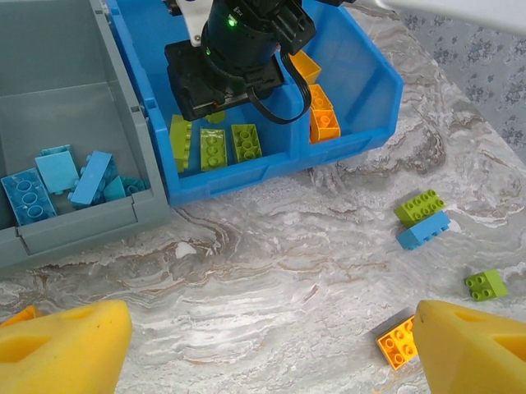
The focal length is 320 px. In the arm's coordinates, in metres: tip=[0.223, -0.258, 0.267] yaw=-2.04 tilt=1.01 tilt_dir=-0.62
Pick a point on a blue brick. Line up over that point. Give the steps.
Blue brick: pixel (55, 164)
Going straight down, the gripper lands at: (207, 368)
Offset right in the picture ~ -0.175 m
Offset up in the picture ~ 0.177 m
Picture right, in the arm's axes = (cos(yaw), sin(yaw)) = (cos(-2.04), sin(-2.04)) = (-0.452, -0.892)
Picture up, in the arm's axes = (-sin(yaw), cos(yaw)) = (0.892, -0.452)
Move = offset right * picture right + offset up * picture up = -0.175 * (-0.452, -0.892) + 0.177 * (0.892, -0.452) = (0.237, 0.076) m
Goal = tip + move = (0.223, -0.258) + (0.237, 0.076) = (0.460, -0.182) m
Distance to move = sqrt(0.237**2 + 0.076**2) = 0.249 m
Already lined up (within 0.02 m)? 0.249 >= 0.02, so no
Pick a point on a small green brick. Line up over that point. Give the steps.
Small green brick: pixel (486, 286)
Going straight down, the gripper lands at: (207, 368)
Offset right in the picture ~ 0.322 m
Offset up in the picture ~ 0.090 m
Picture right, in the arm's axes = (cos(yaw), sin(yaw)) = (cos(-2.04), sin(-2.04)) = (-0.452, -0.892)
Picture up, in the arm's axes = (-sin(yaw), cos(yaw)) = (0.892, -0.452)
Move = offset right * picture right + offset up * picture up = 0.322 * (-0.452, -0.892) + 0.090 * (0.892, -0.452) = (-0.065, -0.328) m
Goal = tip + move = (0.223, -0.258) + (-0.065, -0.328) = (0.158, -0.586) m
Distance to move = sqrt((-0.065)**2 + (-0.328)**2) = 0.334 m
Already lined up (within 0.02 m)? 0.334 >= 0.02, so no
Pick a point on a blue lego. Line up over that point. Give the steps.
Blue lego: pixel (29, 201)
Going straight down, the gripper lands at: (207, 368)
Offset right in the picture ~ -0.191 m
Offset up in the picture ~ 0.140 m
Picture right, in the arm's axes = (cos(yaw), sin(yaw)) = (cos(-2.04), sin(-2.04)) = (-0.452, -0.892)
Picture up, in the arm's axes = (-sin(yaw), cos(yaw)) = (0.892, -0.452)
Move = offset right * picture right + offset up * picture up = -0.191 * (-0.452, -0.892) + 0.140 * (0.892, -0.452) = (0.211, 0.107) m
Goal = tip + move = (0.223, -0.258) + (0.211, 0.107) = (0.434, -0.151) m
Distance to move = sqrt(0.211**2 + 0.107**2) = 0.237 m
Already lined up (within 0.02 m)? 0.237 >= 0.02, so no
